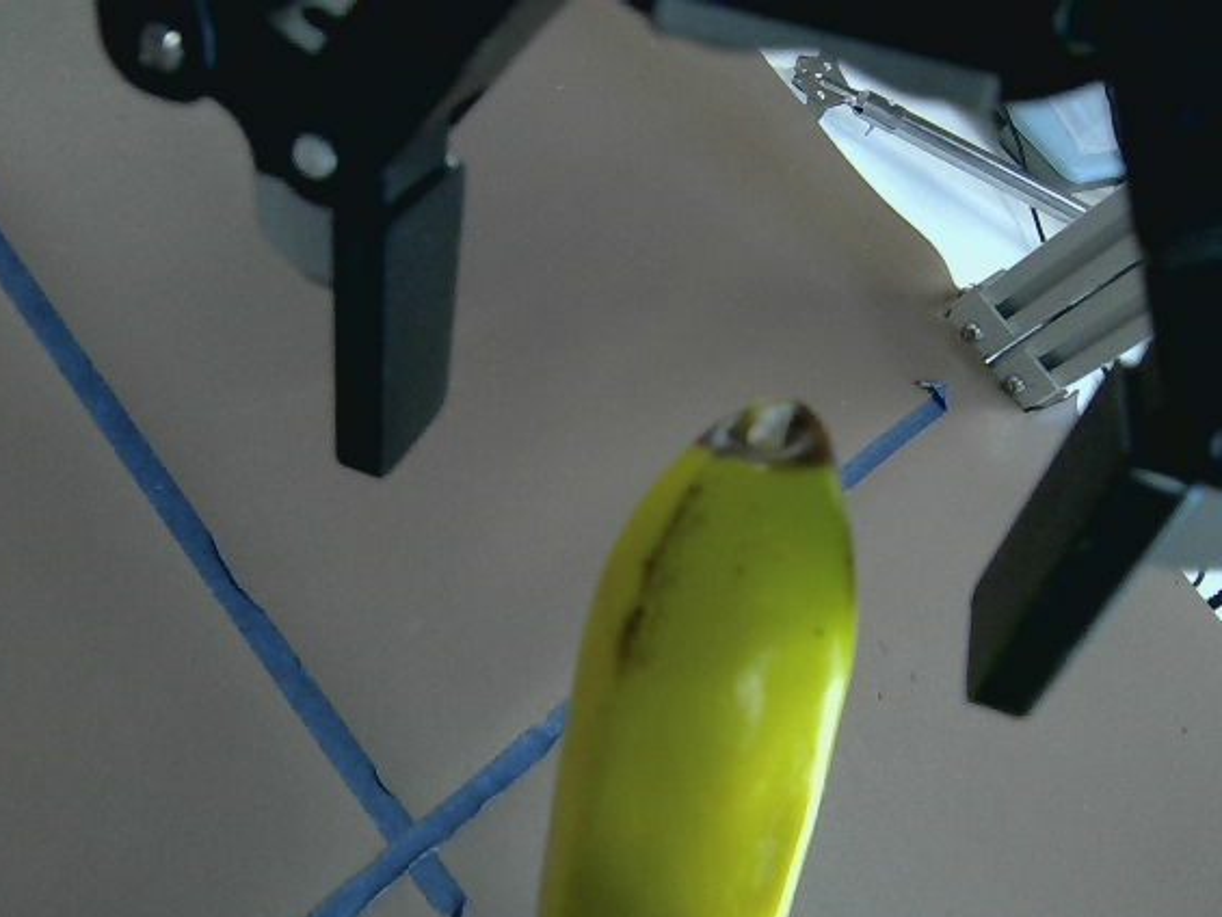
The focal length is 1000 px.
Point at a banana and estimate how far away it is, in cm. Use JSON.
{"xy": [719, 636], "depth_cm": 11.1}
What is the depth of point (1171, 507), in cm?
9.9
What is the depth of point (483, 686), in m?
0.326
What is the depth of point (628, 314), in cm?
41.9
